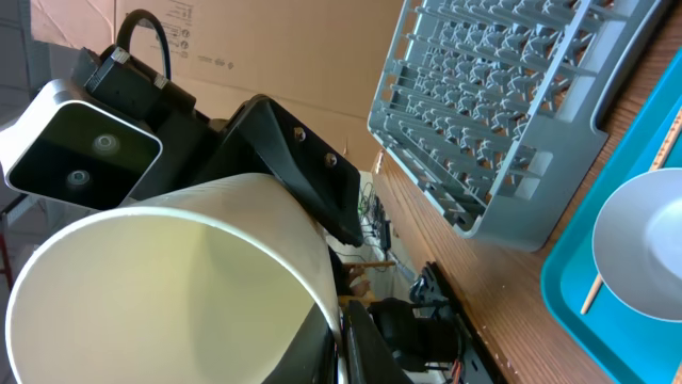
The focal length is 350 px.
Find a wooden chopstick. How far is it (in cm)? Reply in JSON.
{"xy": [674, 132], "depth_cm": 31.7}
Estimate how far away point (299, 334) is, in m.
0.07
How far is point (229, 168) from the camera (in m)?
0.17
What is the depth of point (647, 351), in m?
0.31
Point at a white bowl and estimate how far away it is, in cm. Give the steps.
Position in the image: (637, 225)
Opposite edges: (637, 176), (637, 310)
Size in the image = 310 - 176 = 134 px
Physical size ≈ 11.7 cm
Depth = focal length · physical size / size in the image = 350 · 11.7 / 134 = 30.6 cm
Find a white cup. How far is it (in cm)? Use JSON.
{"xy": [166, 293], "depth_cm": 11.6}
